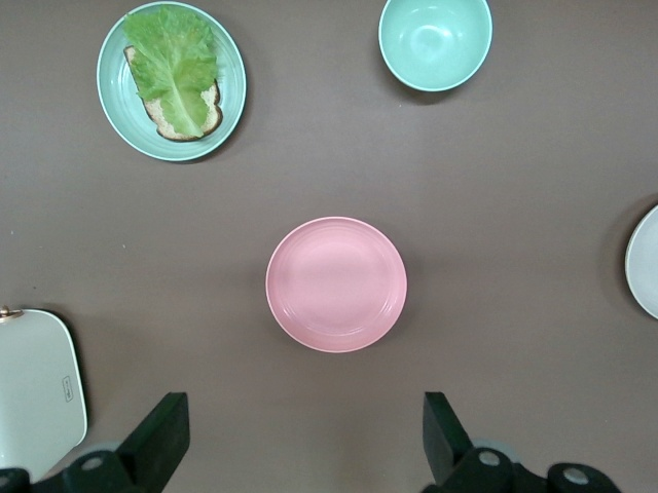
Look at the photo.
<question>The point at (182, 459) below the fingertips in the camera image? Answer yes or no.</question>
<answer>yes</answer>
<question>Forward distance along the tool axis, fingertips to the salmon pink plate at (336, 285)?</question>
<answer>0.419 metres</answer>
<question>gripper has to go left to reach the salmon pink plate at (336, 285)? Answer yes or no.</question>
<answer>no</answer>
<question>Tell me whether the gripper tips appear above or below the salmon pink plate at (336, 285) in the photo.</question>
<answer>below</answer>
